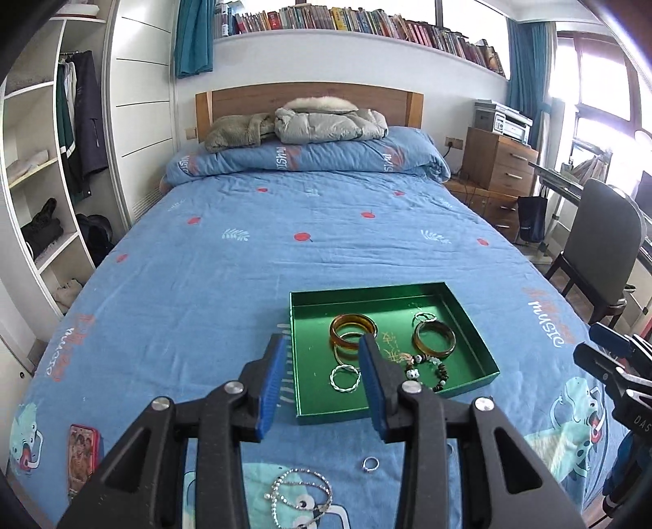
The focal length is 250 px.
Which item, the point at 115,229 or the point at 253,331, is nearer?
the point at 253,331

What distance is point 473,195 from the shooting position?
1426mm

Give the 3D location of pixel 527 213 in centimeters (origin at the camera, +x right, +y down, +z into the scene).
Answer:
(146.2, -43.4, 129.7)

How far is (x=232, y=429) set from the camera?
0.199 ft

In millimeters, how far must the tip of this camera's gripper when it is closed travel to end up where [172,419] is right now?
86

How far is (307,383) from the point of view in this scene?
318 millimetres

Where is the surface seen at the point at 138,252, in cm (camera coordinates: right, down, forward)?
(-54.2, -6.5, 59.0)

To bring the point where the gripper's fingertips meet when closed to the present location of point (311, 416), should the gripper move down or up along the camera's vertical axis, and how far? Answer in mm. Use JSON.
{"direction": "down", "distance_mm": 129}

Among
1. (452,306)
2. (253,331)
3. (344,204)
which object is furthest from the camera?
(344,204)

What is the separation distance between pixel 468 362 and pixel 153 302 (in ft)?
1.97

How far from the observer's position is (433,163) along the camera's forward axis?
1201mm

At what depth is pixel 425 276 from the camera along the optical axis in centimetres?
52.4

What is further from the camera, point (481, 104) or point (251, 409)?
point (481, 104)

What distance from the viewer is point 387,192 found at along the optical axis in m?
0.97

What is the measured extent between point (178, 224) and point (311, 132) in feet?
2.50

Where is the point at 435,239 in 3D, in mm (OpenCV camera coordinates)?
(328, -102, 669)

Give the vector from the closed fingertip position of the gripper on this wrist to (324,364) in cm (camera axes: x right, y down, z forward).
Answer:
(0.2, 9.6, 21.3)

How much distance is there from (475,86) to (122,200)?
99.38 inches

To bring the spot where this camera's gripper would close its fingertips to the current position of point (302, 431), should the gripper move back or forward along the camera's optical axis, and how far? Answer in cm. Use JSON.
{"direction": "forward", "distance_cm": 13.4}

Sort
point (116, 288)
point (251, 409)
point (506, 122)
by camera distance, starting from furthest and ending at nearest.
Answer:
point (506, 122), point (116, 288), point (251, 409)

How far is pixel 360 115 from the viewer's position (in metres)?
1.18

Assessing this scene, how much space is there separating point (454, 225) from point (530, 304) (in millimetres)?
398

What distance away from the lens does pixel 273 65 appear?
1.20m

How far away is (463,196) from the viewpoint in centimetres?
142.9

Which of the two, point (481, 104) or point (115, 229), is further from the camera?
point (481, 104)

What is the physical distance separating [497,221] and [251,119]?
1828 mm

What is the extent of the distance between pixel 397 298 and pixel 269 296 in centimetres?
23.9
